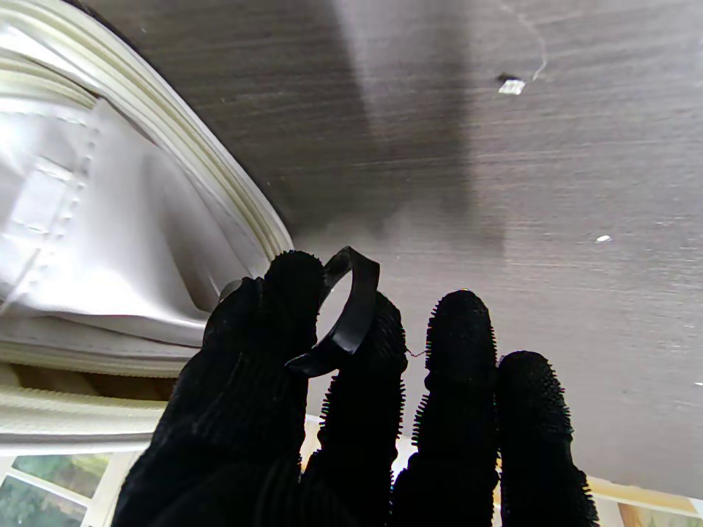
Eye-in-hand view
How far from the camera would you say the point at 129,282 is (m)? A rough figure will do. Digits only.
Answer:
0.11
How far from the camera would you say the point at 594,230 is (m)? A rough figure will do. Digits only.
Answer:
0.13
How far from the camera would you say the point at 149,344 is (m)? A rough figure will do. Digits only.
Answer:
0.13
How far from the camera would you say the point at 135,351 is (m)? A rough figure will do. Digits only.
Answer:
0.12
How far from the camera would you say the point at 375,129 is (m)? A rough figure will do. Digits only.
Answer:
0.11
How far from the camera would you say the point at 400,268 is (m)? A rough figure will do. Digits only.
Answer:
0.17
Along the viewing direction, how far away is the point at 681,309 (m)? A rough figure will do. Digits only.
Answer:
0.15
